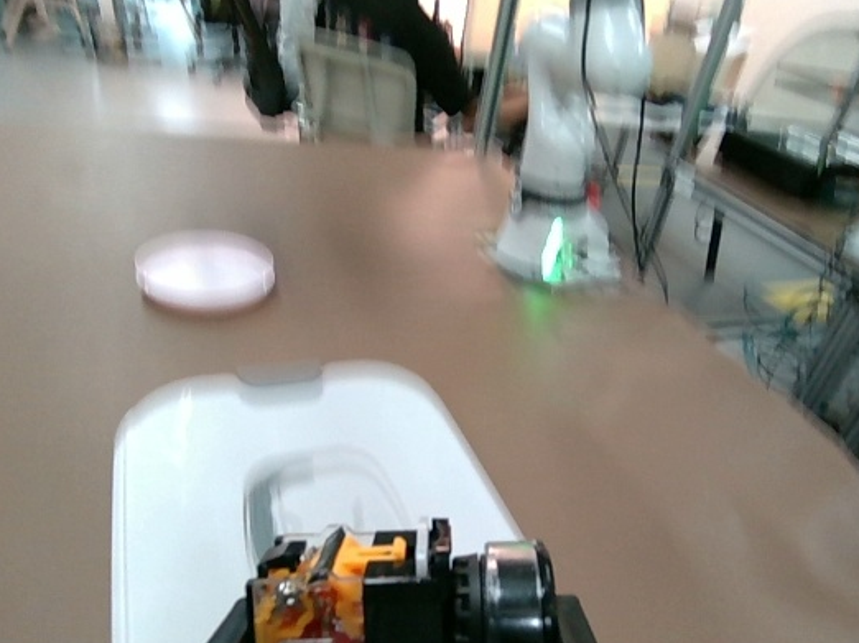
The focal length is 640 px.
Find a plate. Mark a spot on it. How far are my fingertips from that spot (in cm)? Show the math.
Where the fingertips would meet: pixel (409, 622), depth ≈ 16.4 cm
Plate: pixel (208, 272), depth ≈ 93.5 cm
Ahead = object depth − fingertip depth = 93.5 − 16.4 = 77.1 cm
Right of the fingertips ≈ -34.5 cm
Down from the fingertips ≈ -22.4 cm
Straight-line distance = √(ahead² + right² + down²) = √(77.1² + (-34.5)² + (-22.4)²) = 87.4 cm
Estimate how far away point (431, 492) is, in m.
0.45
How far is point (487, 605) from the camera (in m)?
0.14
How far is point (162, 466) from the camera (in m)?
0.43
